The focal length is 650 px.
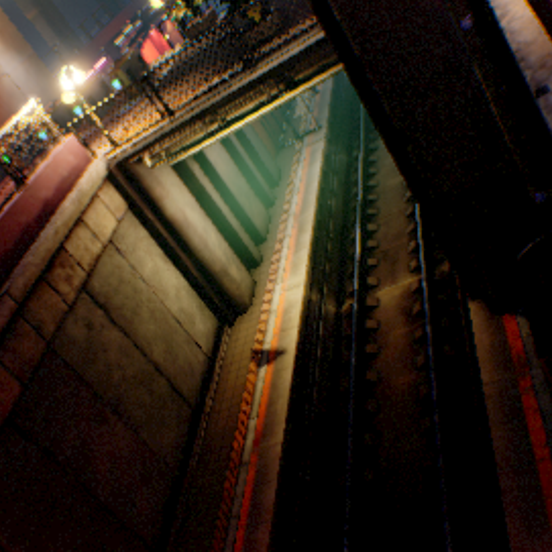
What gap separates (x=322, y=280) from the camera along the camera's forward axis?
20.6 m

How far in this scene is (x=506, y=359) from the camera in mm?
13086

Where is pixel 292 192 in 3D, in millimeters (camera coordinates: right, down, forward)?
(497, -3095, 24943)

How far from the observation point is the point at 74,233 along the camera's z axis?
15119 mm

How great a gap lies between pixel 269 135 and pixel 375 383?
50.5 ft

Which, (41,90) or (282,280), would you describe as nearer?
(282,280)

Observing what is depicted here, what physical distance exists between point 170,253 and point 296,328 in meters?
4.18

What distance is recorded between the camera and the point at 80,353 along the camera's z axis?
13.8 metres

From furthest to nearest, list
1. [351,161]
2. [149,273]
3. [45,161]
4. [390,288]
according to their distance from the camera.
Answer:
[351,161] > [390,288] > [149,273] > [45,161]

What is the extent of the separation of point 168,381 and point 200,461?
2144 mm

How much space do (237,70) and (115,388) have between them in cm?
790

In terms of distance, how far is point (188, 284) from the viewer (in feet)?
62.0

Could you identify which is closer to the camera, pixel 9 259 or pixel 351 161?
pixel 9 259

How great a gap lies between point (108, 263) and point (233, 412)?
4881 mm

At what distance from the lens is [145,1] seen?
54406 millimetres

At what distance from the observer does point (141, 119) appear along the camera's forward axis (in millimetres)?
18237

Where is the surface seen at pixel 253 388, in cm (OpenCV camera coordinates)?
(-64, 292, 1671)

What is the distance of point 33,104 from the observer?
1620cm

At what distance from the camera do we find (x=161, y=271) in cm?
1790

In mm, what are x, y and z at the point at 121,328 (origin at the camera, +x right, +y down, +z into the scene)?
(-3779, 1299, 15372)

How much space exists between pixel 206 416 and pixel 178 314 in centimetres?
292

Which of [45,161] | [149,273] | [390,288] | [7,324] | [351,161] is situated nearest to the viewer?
[7,324]
